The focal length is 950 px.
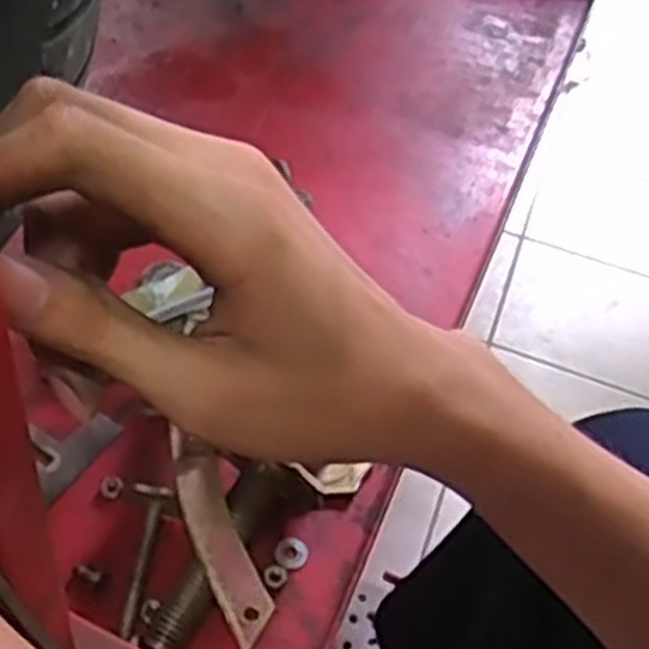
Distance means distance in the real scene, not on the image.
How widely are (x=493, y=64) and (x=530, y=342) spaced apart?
55.4 cm

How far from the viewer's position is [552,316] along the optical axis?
1.238 metres

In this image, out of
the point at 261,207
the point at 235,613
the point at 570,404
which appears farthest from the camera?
the point at 570,404

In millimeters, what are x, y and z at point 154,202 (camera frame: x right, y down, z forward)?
(-37, -27, 202)

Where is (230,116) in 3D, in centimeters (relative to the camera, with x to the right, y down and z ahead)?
(-6.5, -14.3, 64.2)

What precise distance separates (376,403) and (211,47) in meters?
0.495

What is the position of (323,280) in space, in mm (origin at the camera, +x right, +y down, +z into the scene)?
(-1, -11, 229)

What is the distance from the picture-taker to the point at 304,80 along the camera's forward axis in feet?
2.170

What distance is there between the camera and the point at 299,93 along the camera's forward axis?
653 millimetres

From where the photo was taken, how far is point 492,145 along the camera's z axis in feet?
2.105

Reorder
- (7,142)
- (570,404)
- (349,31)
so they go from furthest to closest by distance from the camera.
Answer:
(570,404)
(349,31)
(7,142)

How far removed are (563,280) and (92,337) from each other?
3.710 ft

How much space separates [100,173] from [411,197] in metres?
0.418

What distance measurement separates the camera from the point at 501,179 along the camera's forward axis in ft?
2.033

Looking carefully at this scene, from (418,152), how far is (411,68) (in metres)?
0.095

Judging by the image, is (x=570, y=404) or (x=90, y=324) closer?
(x=90, y=324)

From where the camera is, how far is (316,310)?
0.225m

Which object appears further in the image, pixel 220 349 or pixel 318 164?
pixel 318 164

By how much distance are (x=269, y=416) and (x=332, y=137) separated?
0.424 m

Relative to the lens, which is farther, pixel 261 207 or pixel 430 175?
pixel 430 175

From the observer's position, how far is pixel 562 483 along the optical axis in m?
0.277

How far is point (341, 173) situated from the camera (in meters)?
0.609

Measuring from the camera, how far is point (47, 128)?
19.2 cm
